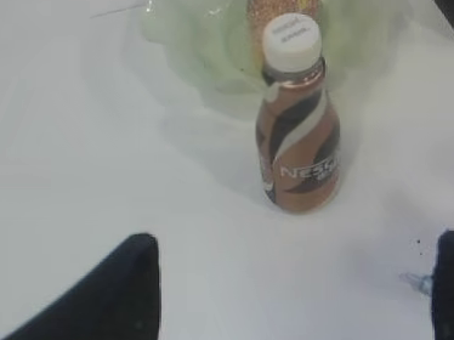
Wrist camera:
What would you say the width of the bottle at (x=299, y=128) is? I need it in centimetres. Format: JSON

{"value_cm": 4.8}

